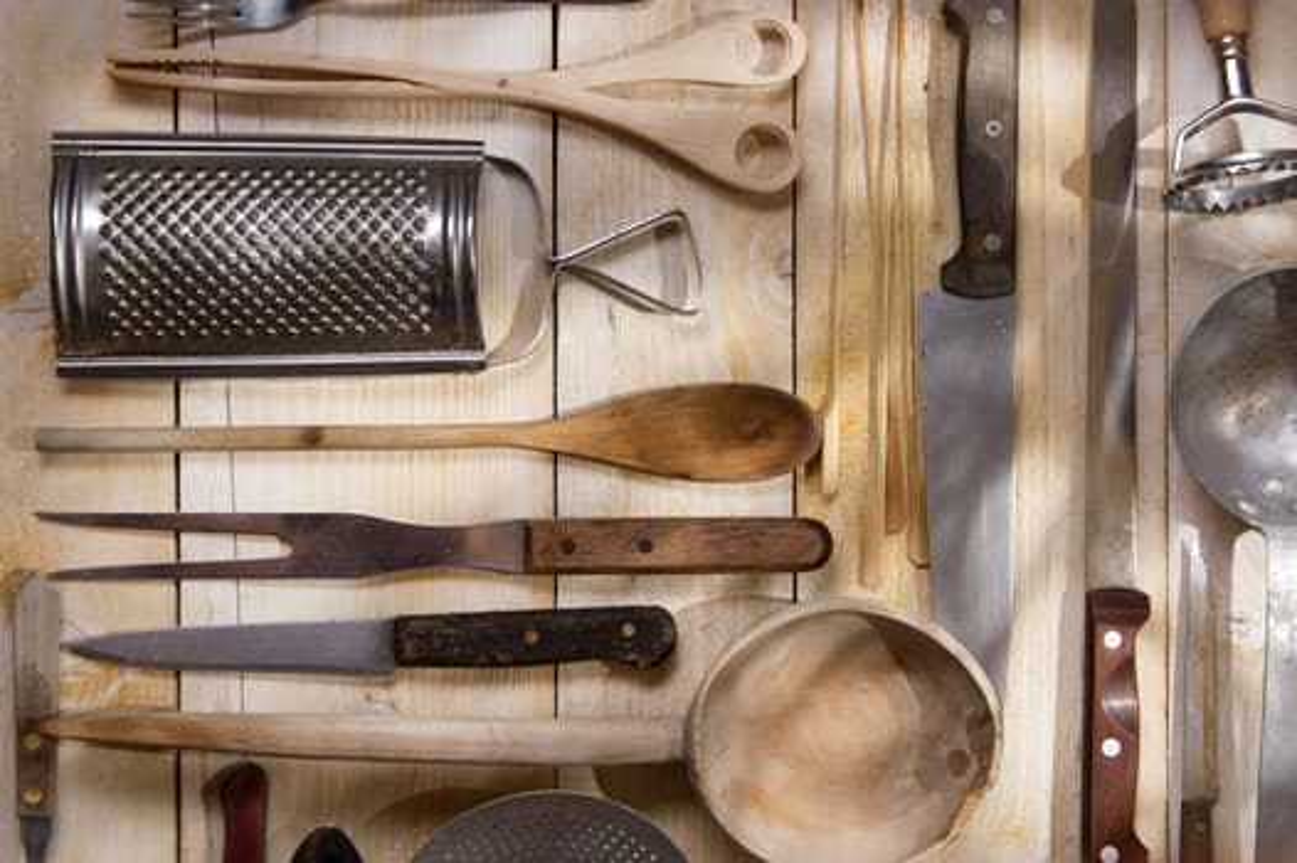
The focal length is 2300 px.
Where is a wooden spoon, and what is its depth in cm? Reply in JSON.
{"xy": [578, 435], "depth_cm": 84.6}
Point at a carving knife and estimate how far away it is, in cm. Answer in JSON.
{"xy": [400, 642], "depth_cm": 84.1}
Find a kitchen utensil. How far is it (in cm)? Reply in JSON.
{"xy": [469, 543], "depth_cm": 84.2}
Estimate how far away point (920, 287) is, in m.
0.860
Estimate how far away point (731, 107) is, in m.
0.859
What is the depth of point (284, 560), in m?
0.845
